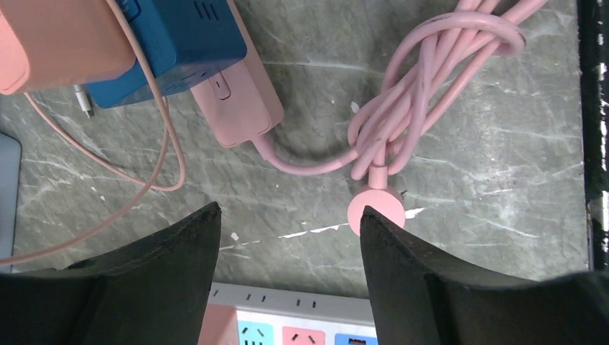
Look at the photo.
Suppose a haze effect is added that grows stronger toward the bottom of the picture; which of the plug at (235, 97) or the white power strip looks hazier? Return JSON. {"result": "the white power strip"}
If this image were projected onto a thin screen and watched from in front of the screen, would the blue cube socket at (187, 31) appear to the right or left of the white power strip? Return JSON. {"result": "left"}
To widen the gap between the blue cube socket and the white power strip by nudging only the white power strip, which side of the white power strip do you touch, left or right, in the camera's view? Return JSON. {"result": "left"}
